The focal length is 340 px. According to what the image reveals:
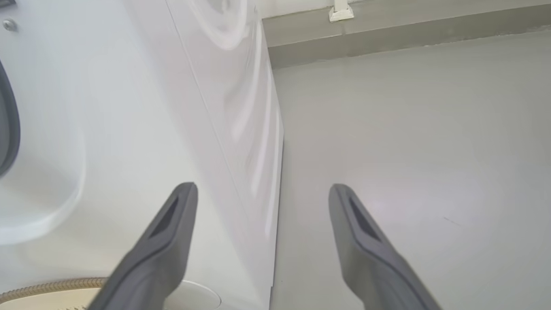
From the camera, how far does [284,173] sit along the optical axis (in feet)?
2.166

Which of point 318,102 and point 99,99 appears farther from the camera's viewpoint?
point 318,102

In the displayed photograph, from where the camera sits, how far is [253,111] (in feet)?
1.495

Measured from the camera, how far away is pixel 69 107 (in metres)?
0.238

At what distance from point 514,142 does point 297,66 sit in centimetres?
56.1

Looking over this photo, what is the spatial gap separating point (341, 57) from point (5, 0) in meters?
0.869

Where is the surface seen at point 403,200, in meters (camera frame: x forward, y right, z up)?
(0.567, 0.209, -0.076)

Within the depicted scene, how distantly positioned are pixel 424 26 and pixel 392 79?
0.204 meters

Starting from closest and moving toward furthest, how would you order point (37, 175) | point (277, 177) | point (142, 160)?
point (142, 160) < point (37, 175) < point (277, 177)

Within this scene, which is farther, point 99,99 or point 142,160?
point 142,160

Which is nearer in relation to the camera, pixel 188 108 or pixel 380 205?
pixel 188 108

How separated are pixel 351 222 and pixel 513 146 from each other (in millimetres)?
660

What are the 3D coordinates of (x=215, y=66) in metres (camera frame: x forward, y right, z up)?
(0.311, -0.058, 0.084)

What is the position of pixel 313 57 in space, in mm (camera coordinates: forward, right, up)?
(953, 107, 279)

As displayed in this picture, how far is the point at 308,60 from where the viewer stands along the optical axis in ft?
3.148

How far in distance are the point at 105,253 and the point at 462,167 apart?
57.1cm

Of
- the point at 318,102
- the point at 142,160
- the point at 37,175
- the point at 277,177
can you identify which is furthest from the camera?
the point at 318,102

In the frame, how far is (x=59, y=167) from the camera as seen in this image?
297mm

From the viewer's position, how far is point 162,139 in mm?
241

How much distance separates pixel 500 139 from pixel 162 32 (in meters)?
0.640

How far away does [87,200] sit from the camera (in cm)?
29.9

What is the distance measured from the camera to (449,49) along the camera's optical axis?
3.004 feet

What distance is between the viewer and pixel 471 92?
2.459 ft
